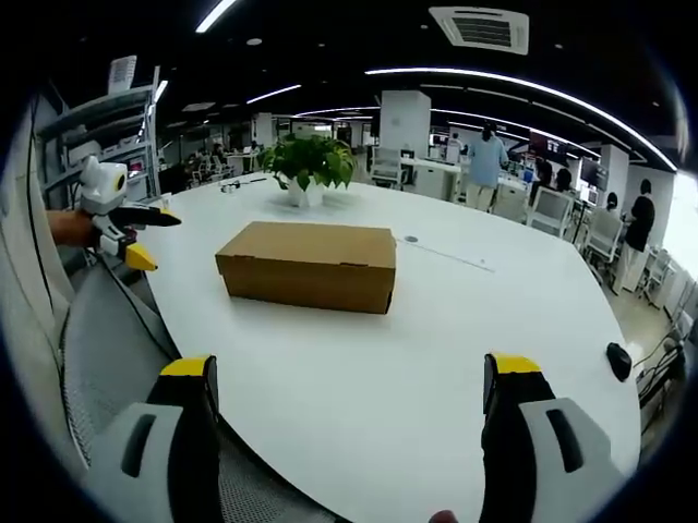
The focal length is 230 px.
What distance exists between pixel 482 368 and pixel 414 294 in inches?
7.55

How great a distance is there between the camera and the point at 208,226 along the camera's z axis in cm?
70.8

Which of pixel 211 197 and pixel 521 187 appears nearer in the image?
pixel 211 197

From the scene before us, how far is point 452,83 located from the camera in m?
3.57

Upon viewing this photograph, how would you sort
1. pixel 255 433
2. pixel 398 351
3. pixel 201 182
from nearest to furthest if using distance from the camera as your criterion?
pixel 255 433, pixel 398 351, pixel 201 182

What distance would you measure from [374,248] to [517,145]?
22.836ft

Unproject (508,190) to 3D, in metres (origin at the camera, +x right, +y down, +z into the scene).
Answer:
(1.982, -0.843, 2.291)

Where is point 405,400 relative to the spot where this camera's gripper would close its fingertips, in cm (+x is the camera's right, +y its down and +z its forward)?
(5.4, 11.6, 10.3)

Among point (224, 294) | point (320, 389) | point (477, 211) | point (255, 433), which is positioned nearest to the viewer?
point (255, 433)

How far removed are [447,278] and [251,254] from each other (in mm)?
392

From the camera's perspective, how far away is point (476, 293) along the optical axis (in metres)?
0.42

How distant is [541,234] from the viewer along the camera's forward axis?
769 millimetres

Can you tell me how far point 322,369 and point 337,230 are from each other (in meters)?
0.26

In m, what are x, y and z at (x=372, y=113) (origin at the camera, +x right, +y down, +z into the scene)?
(0.603, -3.898, 5.348)

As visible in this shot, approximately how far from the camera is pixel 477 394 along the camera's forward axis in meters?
0.23

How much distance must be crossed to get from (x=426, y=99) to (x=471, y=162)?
4019mm

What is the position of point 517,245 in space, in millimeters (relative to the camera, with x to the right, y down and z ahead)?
(575, -40, 638)

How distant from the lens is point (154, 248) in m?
0.55

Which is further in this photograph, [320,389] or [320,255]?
[320,255]

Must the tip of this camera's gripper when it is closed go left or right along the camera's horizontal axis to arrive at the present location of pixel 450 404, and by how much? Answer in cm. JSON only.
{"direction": "right", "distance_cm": 11.2}

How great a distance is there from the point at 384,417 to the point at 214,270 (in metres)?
0.46

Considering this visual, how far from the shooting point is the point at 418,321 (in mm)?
352

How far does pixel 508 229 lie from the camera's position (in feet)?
2.54

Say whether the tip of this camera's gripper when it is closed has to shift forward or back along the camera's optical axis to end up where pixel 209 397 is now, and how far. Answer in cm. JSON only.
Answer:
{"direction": "back", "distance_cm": 5.8}

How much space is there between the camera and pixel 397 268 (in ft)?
1.63

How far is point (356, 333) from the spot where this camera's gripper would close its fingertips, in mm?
210

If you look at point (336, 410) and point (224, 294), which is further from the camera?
point (224, 294)
